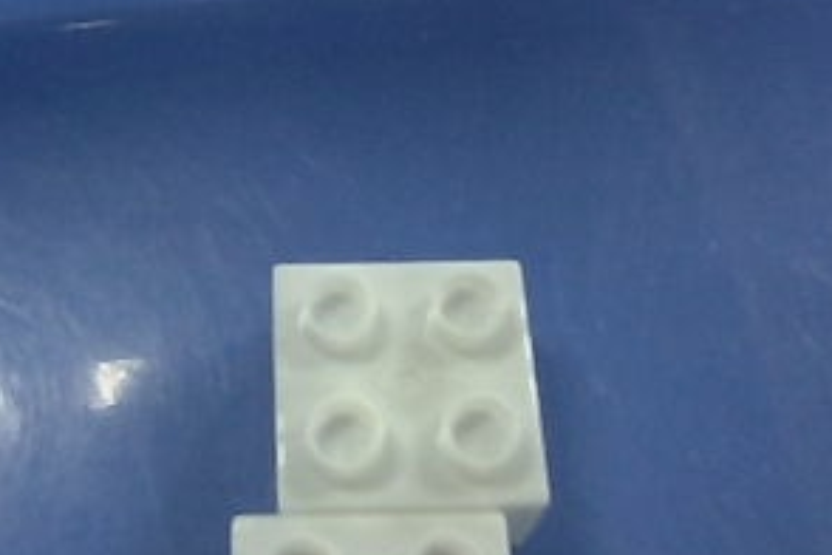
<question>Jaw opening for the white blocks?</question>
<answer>Approximately 3.2cm</answer>
